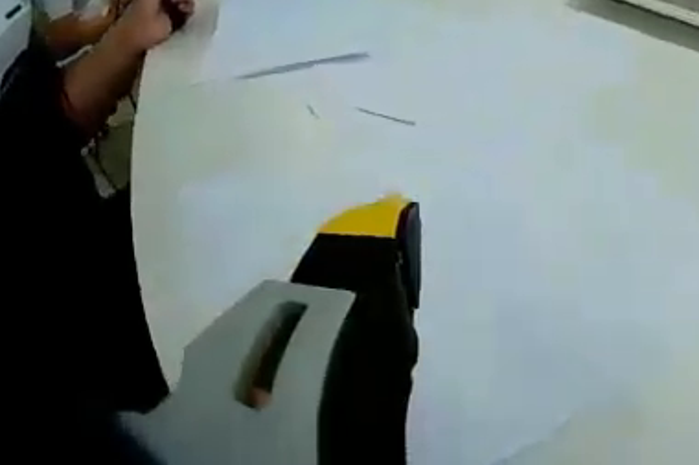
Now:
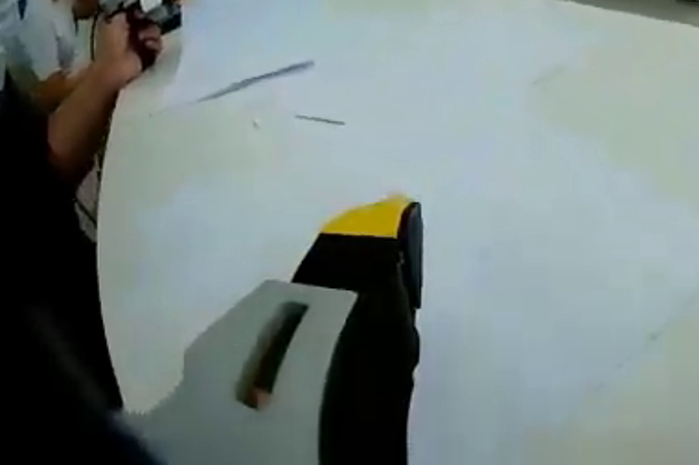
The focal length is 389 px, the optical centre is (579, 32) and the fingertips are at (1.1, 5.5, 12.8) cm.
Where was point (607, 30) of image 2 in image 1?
[642, 54]
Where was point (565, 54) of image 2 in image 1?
[601, 73]
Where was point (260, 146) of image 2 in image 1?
[314, 135]
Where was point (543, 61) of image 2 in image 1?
[580, 78]
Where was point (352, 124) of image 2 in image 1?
[417, 123]
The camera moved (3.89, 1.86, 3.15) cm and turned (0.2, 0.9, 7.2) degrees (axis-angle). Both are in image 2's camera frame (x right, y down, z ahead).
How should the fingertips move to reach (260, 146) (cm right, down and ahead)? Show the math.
In image 1: (314, 135)
Lens distortion: too large to triangulate
Depth by eye ≈ 18.7 cm
Right of the camera ≈ -21.5 cm
Down from the camera ≈ 7.7 cm
Offset = (right, down, depth) − fingertips = (-21.5, 7.7, 18.7) − (1.1, 5.5, 12.8) = (-22.6, 2.2, 5.9) cm
If I closed now, would that point be between the fingertips? no
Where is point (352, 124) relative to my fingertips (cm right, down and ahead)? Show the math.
In image 1: (417, 123)
Lens distortion: too large to triangulate
Depth by eye ≈ 22.2 cm
Right of the camera ≈ -15.2 cm
Down from the camera ≈ 6.1 cm
Offset = (right, down, depth) − fingertips = (-15.2, 6.1, 22.2) − (1.1, 5.5, 12.8) = (-16.3, 0.6, 9.4) cm
If I closed now, would that point be between the fingertips? no
